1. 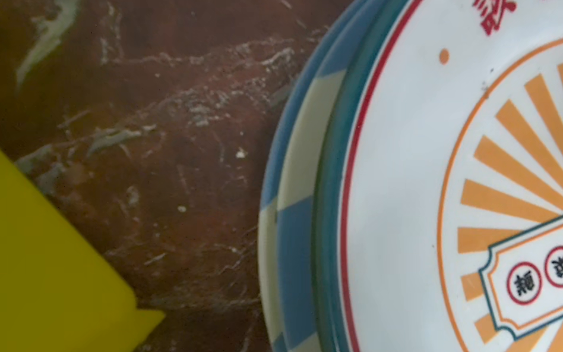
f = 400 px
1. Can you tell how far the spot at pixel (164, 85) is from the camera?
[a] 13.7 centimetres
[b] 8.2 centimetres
a
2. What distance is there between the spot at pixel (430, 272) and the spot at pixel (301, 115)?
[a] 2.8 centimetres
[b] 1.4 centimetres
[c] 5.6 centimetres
c
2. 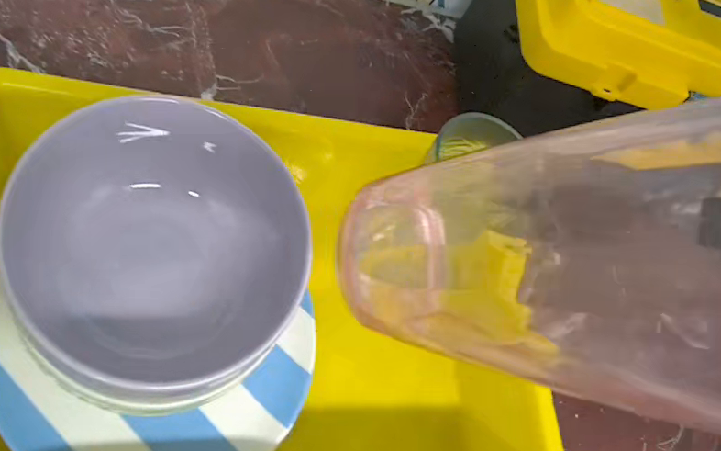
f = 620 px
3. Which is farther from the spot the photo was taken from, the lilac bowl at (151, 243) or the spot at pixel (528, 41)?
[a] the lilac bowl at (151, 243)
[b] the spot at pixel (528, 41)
b
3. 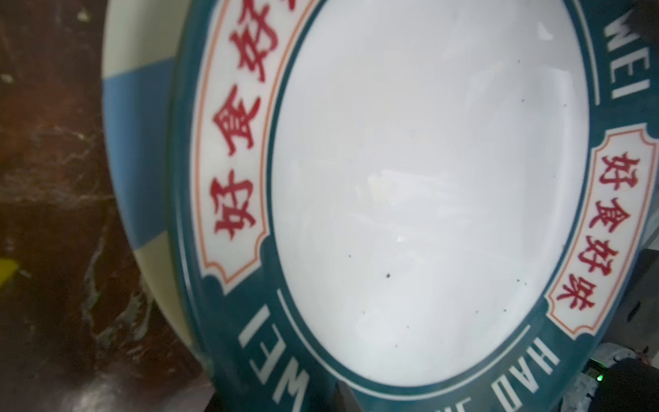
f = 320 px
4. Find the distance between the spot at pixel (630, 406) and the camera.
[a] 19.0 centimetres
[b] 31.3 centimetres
a
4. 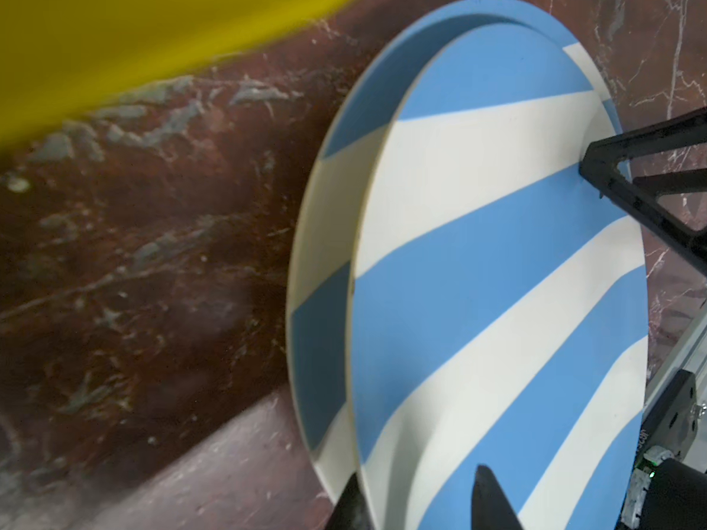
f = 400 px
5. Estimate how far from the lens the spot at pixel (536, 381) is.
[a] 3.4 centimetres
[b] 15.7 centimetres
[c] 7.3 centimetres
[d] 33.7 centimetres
b
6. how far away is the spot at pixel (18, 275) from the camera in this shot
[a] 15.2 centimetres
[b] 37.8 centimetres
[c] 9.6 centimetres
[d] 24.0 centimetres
c
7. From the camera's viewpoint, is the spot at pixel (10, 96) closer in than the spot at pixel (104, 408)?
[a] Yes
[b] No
a
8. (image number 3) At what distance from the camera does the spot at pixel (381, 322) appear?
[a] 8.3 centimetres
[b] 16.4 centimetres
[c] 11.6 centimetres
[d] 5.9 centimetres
c
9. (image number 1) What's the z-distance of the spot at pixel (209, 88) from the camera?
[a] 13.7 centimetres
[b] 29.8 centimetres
a
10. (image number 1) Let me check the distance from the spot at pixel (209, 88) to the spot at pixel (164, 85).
1.3 centimetres
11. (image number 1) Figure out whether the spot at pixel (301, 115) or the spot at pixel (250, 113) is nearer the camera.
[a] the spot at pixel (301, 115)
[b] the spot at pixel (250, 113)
a
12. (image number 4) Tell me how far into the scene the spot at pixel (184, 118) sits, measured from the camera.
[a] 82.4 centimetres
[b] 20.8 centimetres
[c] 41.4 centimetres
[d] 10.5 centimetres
d
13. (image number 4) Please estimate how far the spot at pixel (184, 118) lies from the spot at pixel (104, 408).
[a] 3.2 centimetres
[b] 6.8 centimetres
b
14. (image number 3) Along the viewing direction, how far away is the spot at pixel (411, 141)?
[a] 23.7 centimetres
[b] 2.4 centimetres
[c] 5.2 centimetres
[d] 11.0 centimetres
d
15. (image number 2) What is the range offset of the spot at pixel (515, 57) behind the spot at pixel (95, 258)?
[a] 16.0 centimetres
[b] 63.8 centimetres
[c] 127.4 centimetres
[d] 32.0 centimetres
a
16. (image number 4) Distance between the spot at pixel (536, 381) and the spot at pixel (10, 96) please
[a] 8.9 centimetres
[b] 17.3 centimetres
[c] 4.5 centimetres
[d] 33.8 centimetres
b
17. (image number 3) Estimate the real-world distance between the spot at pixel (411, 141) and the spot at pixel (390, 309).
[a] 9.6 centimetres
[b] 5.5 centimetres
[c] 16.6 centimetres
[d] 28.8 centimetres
b
